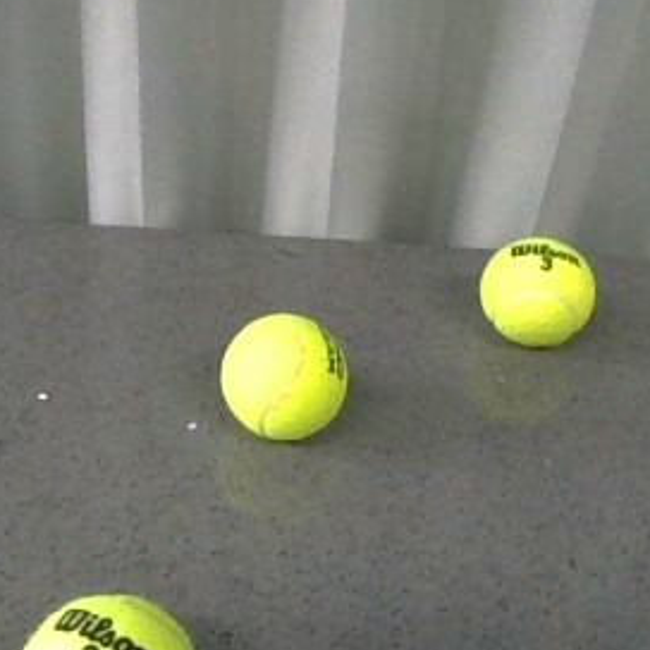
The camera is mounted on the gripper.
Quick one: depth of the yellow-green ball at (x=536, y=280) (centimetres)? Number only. 57.5
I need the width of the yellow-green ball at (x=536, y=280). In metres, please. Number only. 0.068
